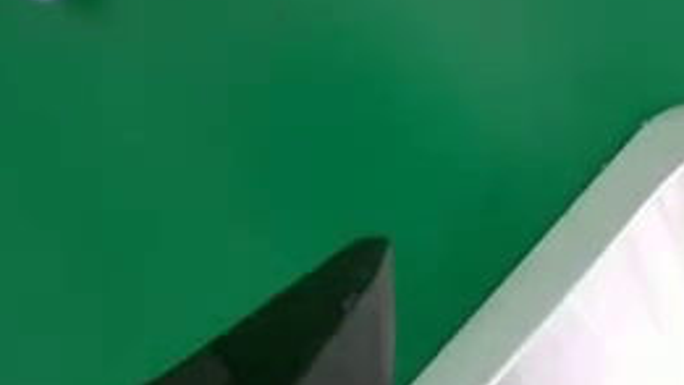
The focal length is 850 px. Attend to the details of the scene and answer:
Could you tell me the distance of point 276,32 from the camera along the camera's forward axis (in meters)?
0.242

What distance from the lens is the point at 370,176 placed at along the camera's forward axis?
247 millimetres

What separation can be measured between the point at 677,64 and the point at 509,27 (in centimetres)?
5.2

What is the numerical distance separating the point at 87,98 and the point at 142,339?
0.229 ft

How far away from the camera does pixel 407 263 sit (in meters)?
0.250

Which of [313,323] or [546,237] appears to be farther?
[546,237]

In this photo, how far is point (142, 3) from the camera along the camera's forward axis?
0.243 meters

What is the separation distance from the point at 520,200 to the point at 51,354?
0.140 metres

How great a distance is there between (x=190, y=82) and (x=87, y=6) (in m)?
0.034

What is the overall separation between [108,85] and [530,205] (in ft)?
0.408

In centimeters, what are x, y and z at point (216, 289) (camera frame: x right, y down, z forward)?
(-3.4, 2.7, 25.3)

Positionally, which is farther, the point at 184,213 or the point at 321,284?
the point at 184,213

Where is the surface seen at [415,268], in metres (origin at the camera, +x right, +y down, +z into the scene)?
(0.022, 0.022, 0.250)

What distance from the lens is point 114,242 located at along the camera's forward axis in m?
0.252

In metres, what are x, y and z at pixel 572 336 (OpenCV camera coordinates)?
(0.068, 0.042, 0.244)

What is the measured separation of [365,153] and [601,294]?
0.263 feet

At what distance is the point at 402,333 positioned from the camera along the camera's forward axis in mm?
253

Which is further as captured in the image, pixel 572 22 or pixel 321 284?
pixel 572 22

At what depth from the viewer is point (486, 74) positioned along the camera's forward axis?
9.51 inches

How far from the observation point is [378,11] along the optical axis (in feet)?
0.789

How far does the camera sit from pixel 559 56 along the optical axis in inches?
9.45
